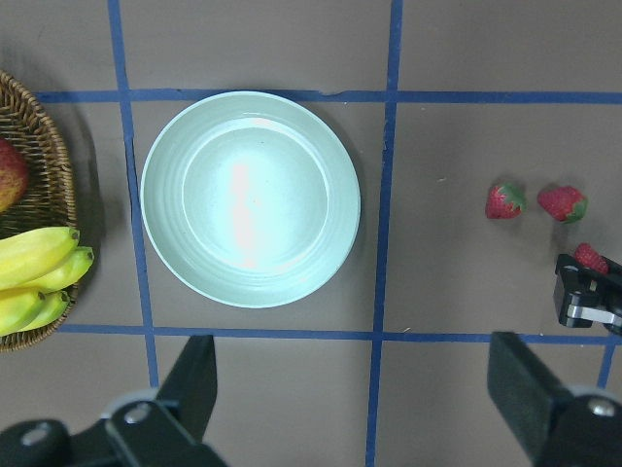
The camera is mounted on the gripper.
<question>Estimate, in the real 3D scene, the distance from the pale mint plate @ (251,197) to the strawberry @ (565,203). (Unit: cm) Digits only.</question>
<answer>27.7</answer>
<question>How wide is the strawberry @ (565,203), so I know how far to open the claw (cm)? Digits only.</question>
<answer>3.5</answer>
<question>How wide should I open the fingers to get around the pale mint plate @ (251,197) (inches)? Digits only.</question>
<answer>7.7</answer>
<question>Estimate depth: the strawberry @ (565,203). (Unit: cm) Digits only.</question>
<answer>39.2</answer>
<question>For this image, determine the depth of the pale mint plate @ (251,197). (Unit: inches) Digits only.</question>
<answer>16.6</answer>
